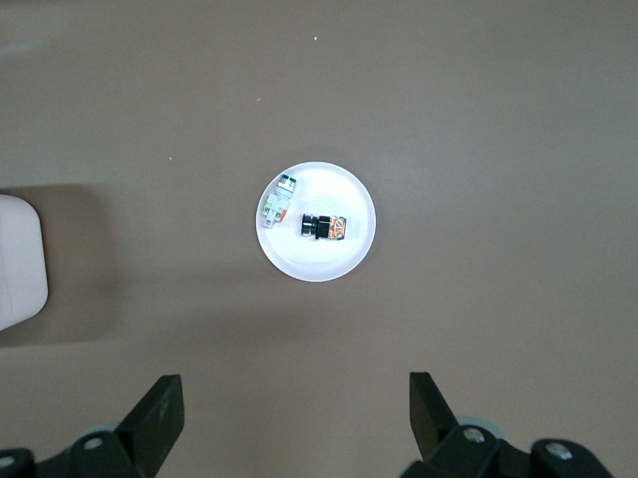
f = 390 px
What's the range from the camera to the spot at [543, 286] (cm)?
~61.4cm.
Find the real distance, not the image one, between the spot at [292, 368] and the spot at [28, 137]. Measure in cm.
~56.6cm.
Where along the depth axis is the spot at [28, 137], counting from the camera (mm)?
~614mm.
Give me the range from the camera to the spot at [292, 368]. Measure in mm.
~628mm.
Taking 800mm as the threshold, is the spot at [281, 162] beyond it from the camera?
No.
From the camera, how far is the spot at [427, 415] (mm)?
~122mm.
